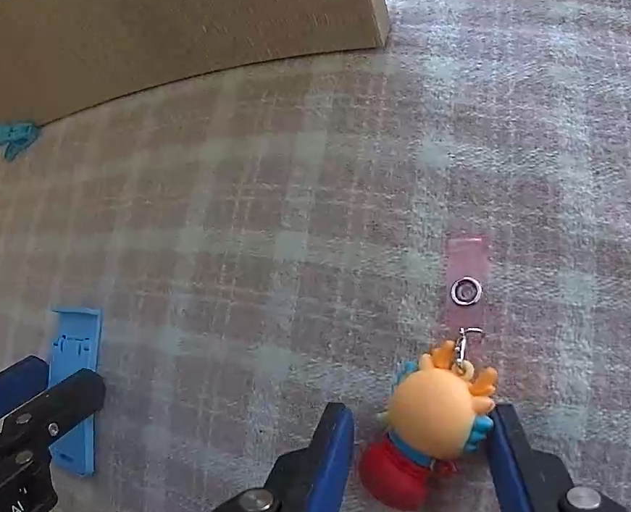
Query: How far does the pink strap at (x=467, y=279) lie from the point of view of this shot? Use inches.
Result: 4.7 inches
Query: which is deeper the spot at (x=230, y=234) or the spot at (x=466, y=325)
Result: the spot at (x=230, y=234)
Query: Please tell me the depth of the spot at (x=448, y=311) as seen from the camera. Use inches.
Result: 4.7 inches
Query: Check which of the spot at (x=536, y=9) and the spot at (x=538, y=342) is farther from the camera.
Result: the spot at (x=536, y=9)
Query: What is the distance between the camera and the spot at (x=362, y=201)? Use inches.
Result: 5.5 inches
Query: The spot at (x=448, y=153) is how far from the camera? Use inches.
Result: 5.2 inches
